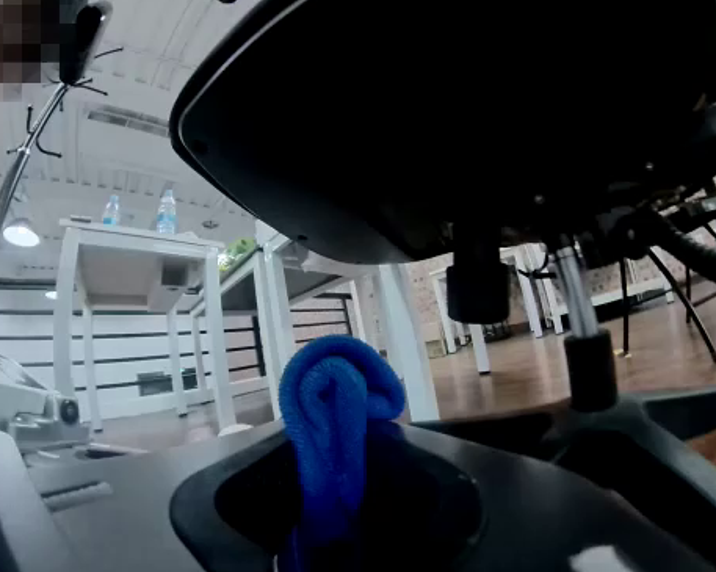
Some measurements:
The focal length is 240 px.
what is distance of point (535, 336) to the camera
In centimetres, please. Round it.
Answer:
172
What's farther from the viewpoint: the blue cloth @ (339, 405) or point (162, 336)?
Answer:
point (162, 336)
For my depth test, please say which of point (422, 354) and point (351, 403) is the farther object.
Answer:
point (422, 354)
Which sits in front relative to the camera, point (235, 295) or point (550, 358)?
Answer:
point (550, 358)
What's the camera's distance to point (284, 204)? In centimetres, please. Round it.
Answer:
22
